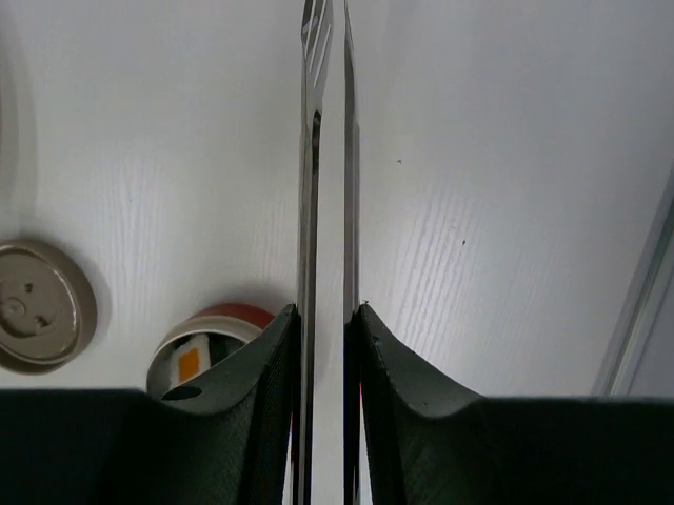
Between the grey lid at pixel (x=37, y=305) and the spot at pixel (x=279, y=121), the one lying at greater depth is the grey lid at pixel (x=37, y=305).
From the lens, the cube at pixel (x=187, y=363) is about 0.309 meters away.
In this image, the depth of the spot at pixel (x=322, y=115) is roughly 0.292 meters.
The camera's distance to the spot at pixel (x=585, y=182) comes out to 0.281 meters.
